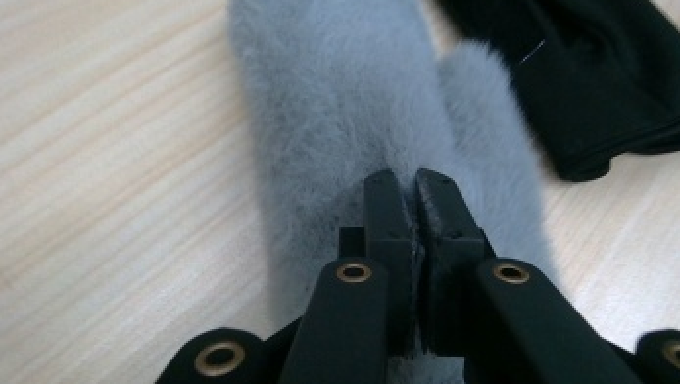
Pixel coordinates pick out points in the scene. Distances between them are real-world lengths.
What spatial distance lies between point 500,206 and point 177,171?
4.47 inches

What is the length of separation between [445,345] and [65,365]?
0.114m

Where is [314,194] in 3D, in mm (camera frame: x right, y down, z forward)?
(-7, 1, 128)

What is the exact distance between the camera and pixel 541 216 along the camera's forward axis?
0.491 ft

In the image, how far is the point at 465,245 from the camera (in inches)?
3.06

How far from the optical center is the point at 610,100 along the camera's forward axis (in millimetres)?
148

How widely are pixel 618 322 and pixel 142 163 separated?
0.174 m

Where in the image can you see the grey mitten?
(345,110)

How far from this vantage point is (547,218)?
5.95 inches

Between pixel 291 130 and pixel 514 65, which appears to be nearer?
pixel 291 130

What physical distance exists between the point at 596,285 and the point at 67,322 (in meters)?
0.172

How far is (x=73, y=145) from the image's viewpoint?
0.160 m

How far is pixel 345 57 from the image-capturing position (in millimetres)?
145

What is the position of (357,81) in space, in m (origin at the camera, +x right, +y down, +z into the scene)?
(0.006, -0.037, 0.139)

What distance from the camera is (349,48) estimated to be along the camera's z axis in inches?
5.79

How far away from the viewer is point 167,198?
15.2cm

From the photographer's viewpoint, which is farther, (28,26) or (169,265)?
(28,26)

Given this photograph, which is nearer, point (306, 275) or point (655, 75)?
point (306, 275)
